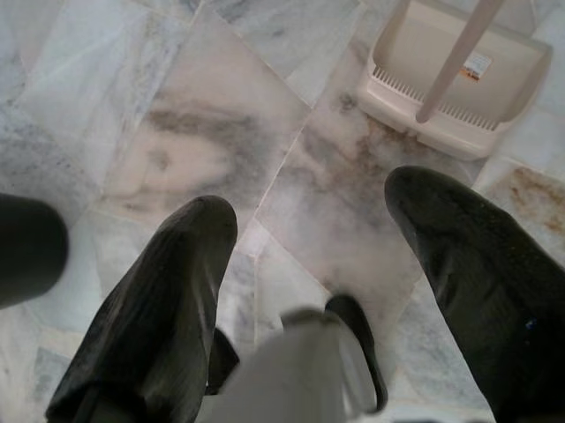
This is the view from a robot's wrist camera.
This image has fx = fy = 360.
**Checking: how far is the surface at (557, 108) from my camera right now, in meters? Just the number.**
0.571

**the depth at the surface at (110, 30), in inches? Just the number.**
30.4

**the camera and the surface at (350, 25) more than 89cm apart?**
No

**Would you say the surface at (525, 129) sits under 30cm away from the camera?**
No

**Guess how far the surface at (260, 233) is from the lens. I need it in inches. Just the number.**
26.2

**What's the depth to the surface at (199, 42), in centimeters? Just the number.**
72.0

